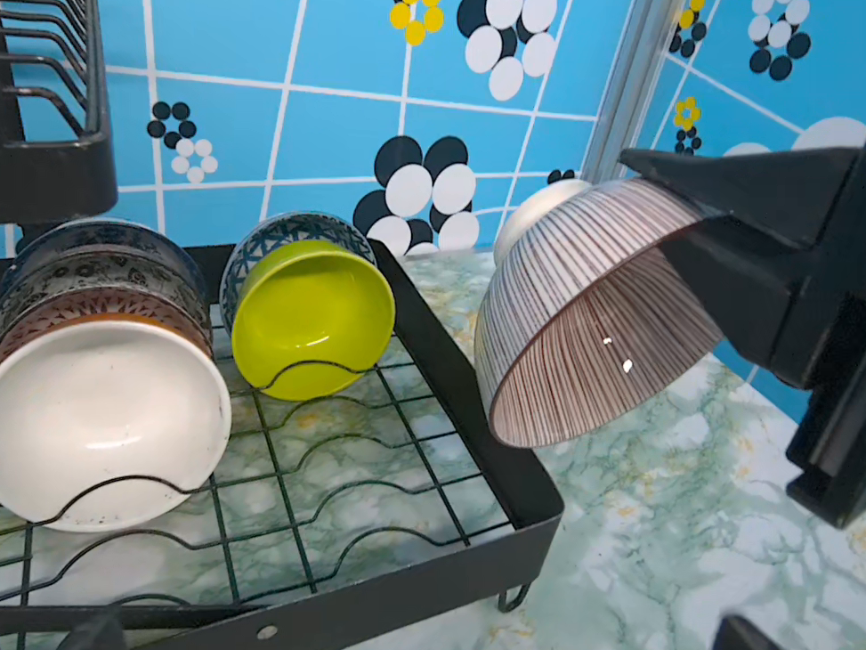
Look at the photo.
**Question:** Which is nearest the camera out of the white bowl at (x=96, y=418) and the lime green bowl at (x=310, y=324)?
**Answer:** white bowl

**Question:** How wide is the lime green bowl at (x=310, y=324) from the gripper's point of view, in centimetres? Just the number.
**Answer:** 10.7

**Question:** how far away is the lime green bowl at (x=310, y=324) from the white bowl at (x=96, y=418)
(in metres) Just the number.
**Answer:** 0.156

